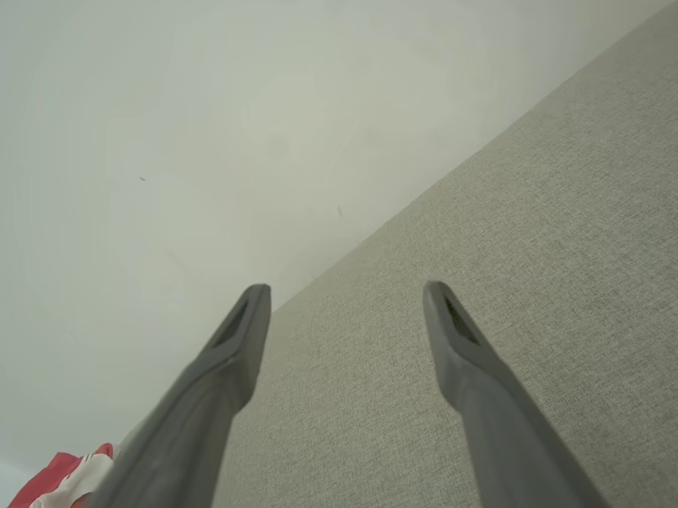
[request] Depth of the surface at <493, 56> from the viewer? Round it.
[reply] 20 inches.
[request] Give me the depth of the surface at <373, 322>. Round it.
[reply] 12 inches.
[request] I want to know how far the surface at <421, 200> is from the camera. Round it.
[reply] 17 inches.
[request] please estimate depth for the surface at <38, 331>
Round it.
[reply] 30 inches.
[request] Determine whether the surface at <484, 434> or the surface at <26, 3> is closer to the camera.
[reply] The surface at <484, 434>.
[request] Tell me how far into the scene the surface at <325, 120> sits, measured from the camera. Round it.
[reply] 22 inches.
